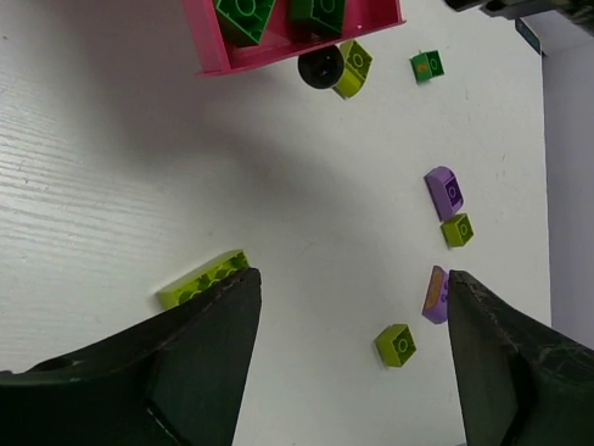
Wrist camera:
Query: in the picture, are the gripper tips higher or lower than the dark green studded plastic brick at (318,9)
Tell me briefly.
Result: In the picture, the gripper tips appear lower than the dark green studded plastic brick at (318,9).
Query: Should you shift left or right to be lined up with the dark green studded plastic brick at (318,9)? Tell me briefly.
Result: Left, as far as I can tell.
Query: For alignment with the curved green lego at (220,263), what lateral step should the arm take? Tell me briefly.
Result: Approximately 10.4 cm to the left.
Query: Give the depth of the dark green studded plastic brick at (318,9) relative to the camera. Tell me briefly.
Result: About 30.1 cm from the camera.
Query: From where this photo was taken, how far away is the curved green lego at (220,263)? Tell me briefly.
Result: Looks like 35.0 cm.
